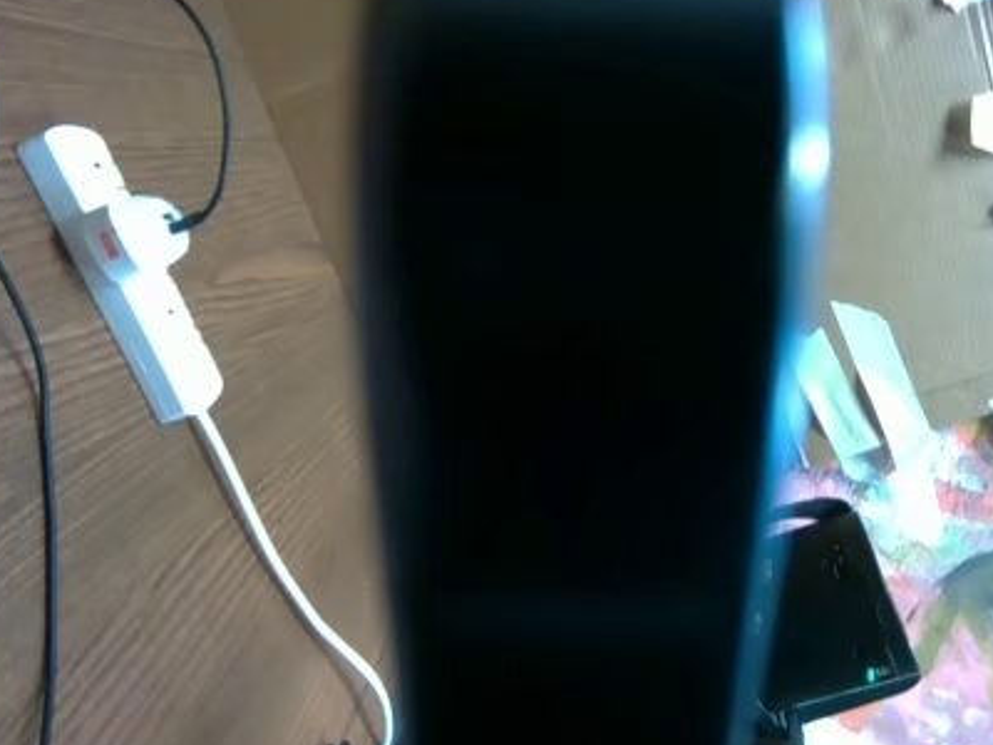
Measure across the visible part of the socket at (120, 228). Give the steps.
Real span: about 20.6 cm
Edge pixels: (67, 126), (212, 403)
Span in the image = sqrt((212 - 67)^2 + (403 - 126)^2) = 313 px
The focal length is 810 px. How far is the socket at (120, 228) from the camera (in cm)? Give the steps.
Depth = focal length * real span / span in the image = 810 * 20.6 / 313 = 53.3 cm
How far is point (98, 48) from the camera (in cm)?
62.5
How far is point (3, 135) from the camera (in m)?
0.502
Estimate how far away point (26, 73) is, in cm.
54.0
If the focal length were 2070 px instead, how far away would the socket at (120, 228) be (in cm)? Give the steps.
Depth = focal length * real span / span in the image = 2070 * 20.6 / 313 = 136.2 cm
